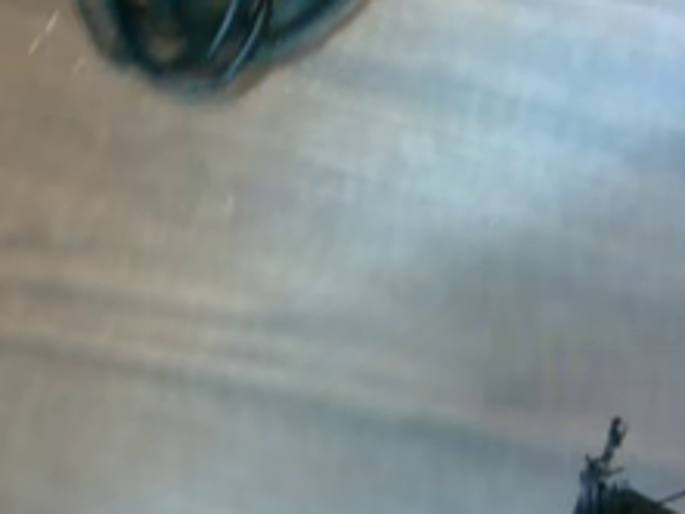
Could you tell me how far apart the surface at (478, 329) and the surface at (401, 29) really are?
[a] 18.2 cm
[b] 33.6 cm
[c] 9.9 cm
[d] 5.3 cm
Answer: [c]
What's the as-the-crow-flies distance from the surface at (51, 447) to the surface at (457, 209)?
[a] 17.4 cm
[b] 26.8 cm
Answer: [a]
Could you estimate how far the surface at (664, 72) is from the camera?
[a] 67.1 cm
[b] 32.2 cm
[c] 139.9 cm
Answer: [b]
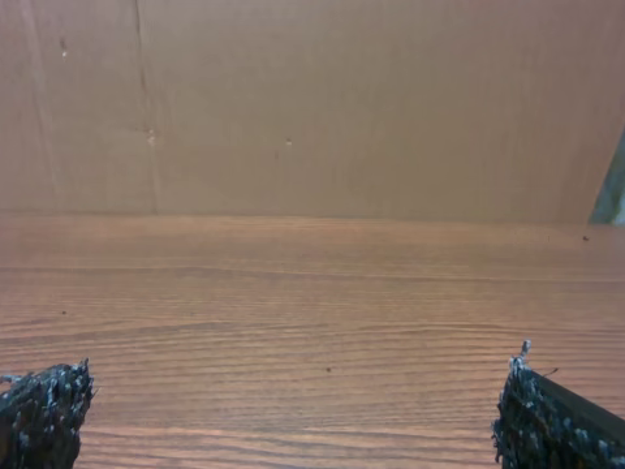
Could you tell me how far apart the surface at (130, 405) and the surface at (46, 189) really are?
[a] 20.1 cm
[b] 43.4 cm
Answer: [b]
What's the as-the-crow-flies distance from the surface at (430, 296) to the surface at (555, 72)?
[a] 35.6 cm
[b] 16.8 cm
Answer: [a]
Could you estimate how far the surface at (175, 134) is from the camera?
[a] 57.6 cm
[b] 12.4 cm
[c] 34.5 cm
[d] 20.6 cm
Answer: [a]
